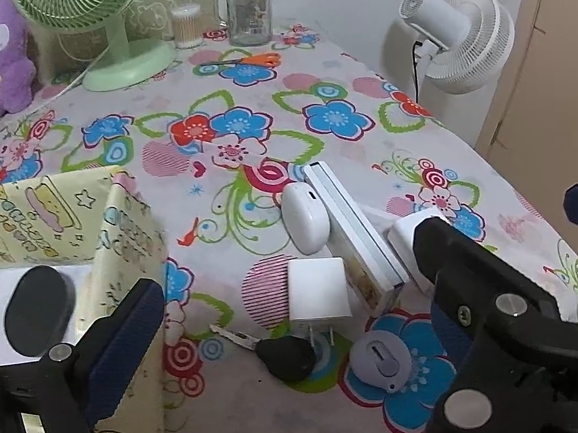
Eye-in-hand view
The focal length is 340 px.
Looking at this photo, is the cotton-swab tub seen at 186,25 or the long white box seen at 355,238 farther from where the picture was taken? the cotton-swab tub
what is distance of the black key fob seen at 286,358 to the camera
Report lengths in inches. 7.6 in
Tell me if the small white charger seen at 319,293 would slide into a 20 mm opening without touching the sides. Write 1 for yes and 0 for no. 0
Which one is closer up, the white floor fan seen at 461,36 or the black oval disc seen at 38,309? the black oval disc
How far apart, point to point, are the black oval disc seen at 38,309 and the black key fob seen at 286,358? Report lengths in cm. 18.1 cm
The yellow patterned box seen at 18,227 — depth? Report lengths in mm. 185 mm
